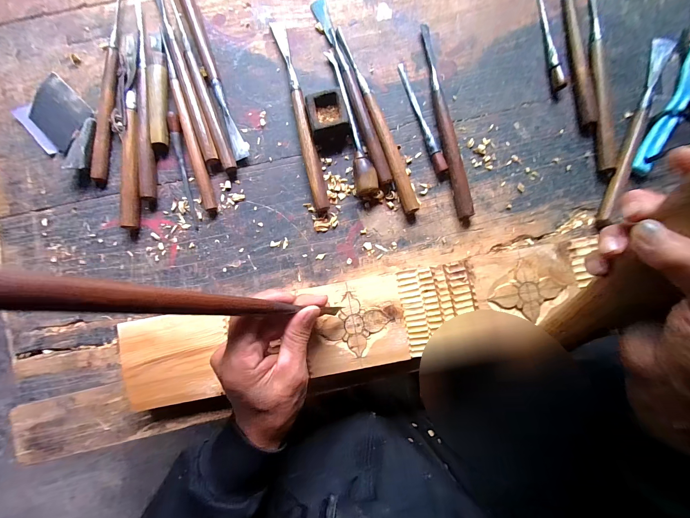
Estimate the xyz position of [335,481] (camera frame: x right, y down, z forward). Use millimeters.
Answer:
(-12, 261, 345)

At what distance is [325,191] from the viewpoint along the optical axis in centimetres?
36.5

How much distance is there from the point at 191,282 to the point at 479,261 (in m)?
0.35

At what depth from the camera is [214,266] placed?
14.32 inches

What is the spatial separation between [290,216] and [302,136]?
9.8 centimetres

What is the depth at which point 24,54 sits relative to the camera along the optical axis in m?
0.38

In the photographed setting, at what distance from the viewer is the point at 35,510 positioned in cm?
78.8

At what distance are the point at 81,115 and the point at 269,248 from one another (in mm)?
283

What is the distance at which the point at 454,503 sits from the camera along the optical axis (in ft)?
1.12

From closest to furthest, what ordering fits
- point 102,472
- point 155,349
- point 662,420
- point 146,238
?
point 662,420 < point 155,349 < point 146,238 < point 102,472

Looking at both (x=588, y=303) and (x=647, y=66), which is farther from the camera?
(x=647, y=66)

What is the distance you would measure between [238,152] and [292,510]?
42.9 centimetres

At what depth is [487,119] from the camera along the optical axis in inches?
15.13

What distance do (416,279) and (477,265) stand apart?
0.233 feet

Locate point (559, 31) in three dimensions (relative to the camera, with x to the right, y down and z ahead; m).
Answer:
(0.281, -0.298, 0.388)

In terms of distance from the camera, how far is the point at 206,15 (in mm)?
384

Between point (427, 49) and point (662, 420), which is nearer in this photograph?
point (662, 420)

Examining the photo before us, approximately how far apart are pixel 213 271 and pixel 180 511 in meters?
0.24

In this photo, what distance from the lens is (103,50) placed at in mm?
377

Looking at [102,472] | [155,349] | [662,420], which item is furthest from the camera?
[102,472]

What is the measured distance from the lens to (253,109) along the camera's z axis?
1.246ft

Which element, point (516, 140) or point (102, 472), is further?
point (102, 472)

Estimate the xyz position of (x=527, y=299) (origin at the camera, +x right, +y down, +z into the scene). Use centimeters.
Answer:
(20.7, 4.6, 33.6)
